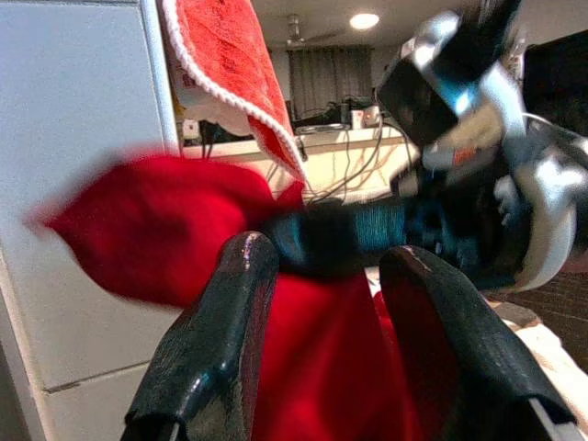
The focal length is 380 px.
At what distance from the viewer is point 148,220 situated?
127mm

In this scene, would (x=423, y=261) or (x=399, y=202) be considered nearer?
(x=423, y=261)

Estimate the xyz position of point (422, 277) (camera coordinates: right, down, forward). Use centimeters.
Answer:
(2.6, 1.2, 7.7)

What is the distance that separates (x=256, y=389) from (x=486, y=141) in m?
0.133

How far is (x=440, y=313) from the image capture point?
0.067m

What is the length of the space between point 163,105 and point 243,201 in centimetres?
18.7

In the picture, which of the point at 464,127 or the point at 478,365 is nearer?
the point at 478,365

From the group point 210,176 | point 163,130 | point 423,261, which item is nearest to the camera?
point 423,261

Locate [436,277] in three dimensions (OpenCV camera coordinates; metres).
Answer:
(0.028, 0.012, 0.075)

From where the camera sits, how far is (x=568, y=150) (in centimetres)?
13.9

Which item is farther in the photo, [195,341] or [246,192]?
[246,192]

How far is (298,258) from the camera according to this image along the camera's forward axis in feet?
0.453

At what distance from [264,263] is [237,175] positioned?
0.208ft

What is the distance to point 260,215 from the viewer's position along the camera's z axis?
13.9cm

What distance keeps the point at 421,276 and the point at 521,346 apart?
0.85 inches

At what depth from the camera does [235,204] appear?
0.449 feet

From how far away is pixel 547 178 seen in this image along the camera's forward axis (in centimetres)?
12.9

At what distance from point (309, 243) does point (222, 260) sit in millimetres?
63

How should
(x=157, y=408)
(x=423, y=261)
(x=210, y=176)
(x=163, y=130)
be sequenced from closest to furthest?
(x=157, y=408) → (x=423, y=261) → (x=210, y=176) → (x=163, y=130)

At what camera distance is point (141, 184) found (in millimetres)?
127

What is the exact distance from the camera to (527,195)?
0.132 m

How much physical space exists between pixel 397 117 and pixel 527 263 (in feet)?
0.289

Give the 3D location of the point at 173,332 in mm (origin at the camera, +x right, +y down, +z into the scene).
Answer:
(-21, 19, 64)
